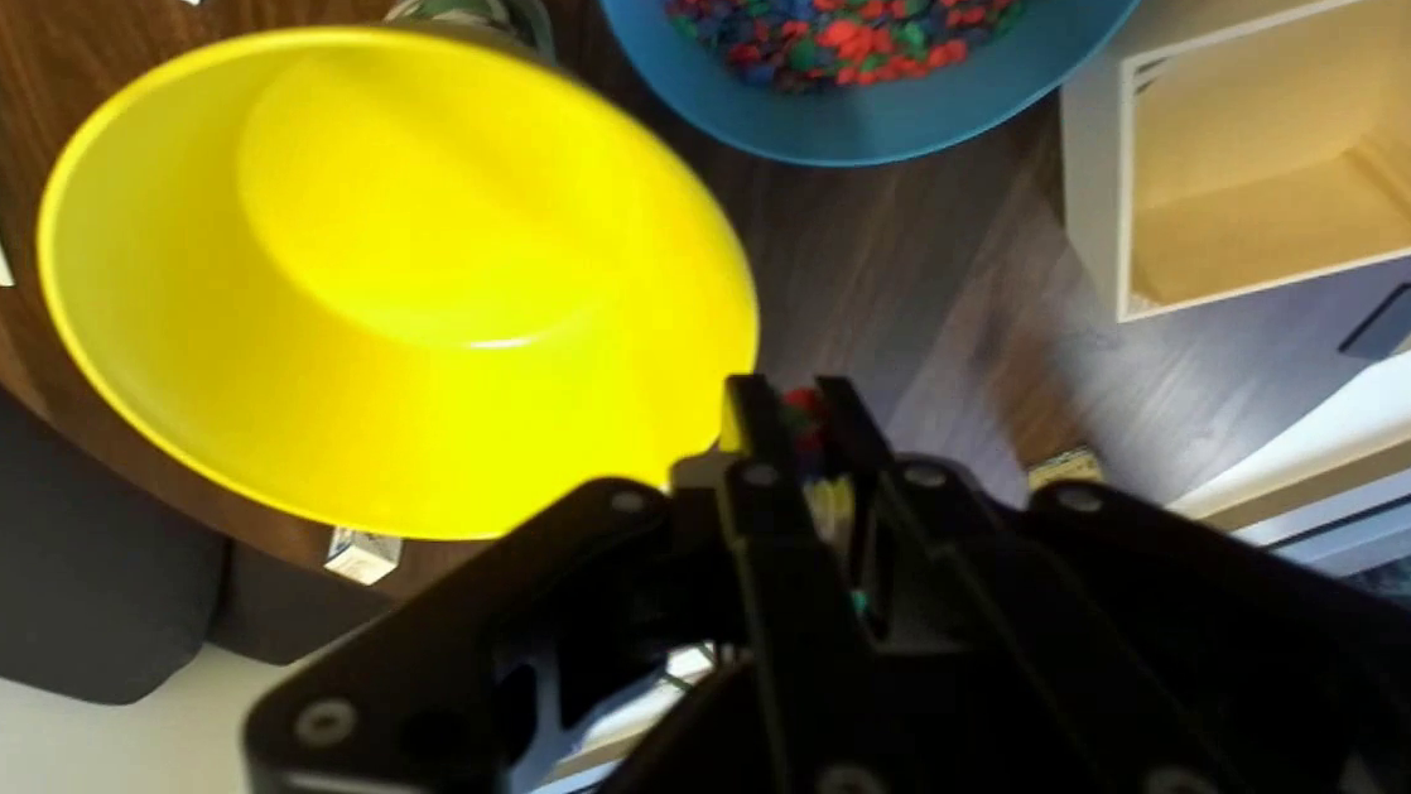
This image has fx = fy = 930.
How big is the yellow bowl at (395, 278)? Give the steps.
True size ~ 16.9 cm
Opposite edges: (42, 211), (753, 353)
Apparent size = sqrt((753 - 42)**2 + (353 - 211)**2) = 725 px
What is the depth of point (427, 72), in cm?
25.3
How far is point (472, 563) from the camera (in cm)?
10.8
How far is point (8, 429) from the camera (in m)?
1.35
